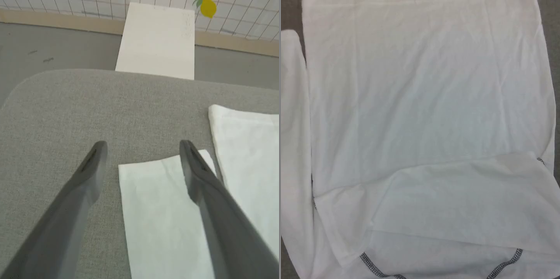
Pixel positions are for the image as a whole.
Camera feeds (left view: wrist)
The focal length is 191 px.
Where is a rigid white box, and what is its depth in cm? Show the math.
Pixel: (156, 39)
Endpoints: (122, 36), (195, 44)
Size in pixels = √((195 - 122)² + (44 - 36)²) = 73 px
Physical size ≈ 22.4 cm
Depth = focal length · physical size / size in pixels = 191 · 22.4 / 73 = 58.6 cm
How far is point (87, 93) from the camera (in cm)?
26.5
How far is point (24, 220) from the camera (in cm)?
19.8
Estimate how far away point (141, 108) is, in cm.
25.1
